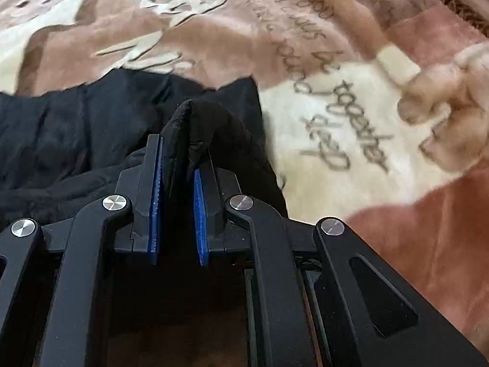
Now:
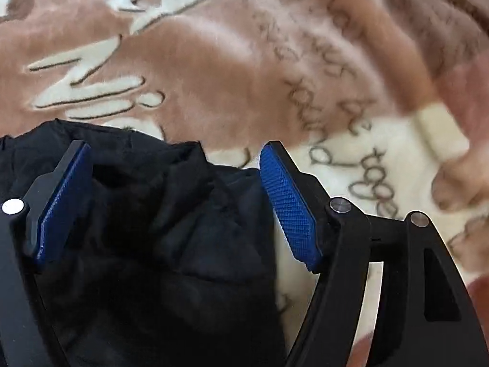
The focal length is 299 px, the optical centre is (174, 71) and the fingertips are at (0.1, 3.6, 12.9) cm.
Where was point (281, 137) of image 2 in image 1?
[270, 77]
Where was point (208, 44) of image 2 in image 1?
[223, 28]
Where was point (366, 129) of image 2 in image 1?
[335, 69]
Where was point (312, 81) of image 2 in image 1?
[293, 42]
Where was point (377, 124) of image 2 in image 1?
[345, 66]
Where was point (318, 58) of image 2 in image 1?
[298, 29]
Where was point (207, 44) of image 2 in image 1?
[222, 28]
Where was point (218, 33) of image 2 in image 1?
[230, 21]
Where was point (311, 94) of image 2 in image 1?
[292, 49]
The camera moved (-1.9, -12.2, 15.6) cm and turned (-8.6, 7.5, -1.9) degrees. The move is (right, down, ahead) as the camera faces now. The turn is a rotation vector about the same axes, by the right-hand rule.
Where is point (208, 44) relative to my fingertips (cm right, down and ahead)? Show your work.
In image 1: (223, 28)
Lens distortion: small
With the camera's turn undone = (223, 28) rotated by (8.6, -7.5, 1.9) degrees = (186, -17)
Shift in y = -17 - 44 = -61 px
Pixels from centre = -17 - 71 = -88 px
Depth = (focal length * move down - pixels from centre * move ahead) / shift = (299 * (-12.2) - (-88) * 15.6) / (-61) = (-3647.8 - (-1372.8)) / (-61) = -2275 / (-61) = 37.3 cm
Right of the camera = (x - centre x) * depth / focal length = (208 - 174) * 37.3 / 299 = 4.2 cm
Down from the camera = (y - centre y) * depth / focal length = (44 - 71) * 37.3 / 299 = -3.4 cm
From the fingertips = (right, down, depth) - fingertips = (4.2, -3.4, 37.3) - (0.1, 3.6, 12.9) = (4.1, -7.0, 24.4) cm
Would closing now pinch that exact spot? no
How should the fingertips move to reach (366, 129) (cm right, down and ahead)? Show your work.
In image 1: (335, 69)
Lens distortion: too large to triangulate
Depth by eye ≈ 27.2 cm
Right of the camera ≈ 20.9 cm
Down from the camera ≈ 6.3 cm
From the fingertips = (right, down, depth) - fingertips = (20.9, 6.3, 27.2) - (0.1, 3.6, 12.9) = (20.8, 2.7, 14.3) cm
Would closing now pinch that exact spot? no
